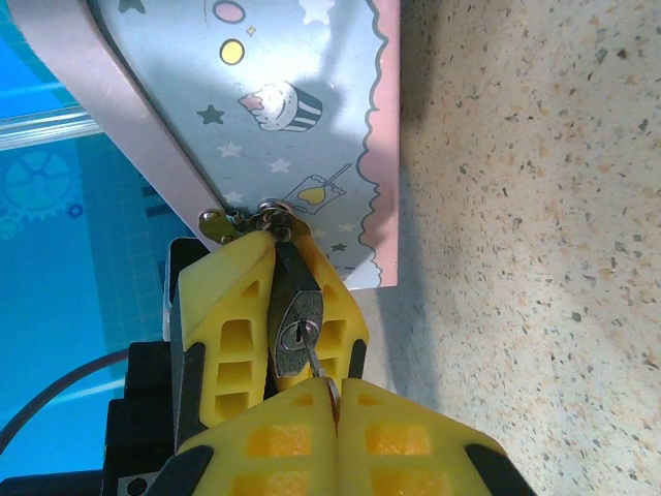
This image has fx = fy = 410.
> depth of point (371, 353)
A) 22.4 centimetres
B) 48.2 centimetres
B
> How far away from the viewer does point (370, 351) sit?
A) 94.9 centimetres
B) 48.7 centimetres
B
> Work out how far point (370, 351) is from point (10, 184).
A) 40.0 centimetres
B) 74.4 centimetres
B
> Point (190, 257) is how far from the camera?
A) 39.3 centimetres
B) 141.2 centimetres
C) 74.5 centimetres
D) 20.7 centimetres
D
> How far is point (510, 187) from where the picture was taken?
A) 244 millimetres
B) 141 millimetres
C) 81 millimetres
B
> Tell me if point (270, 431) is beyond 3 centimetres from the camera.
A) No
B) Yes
B
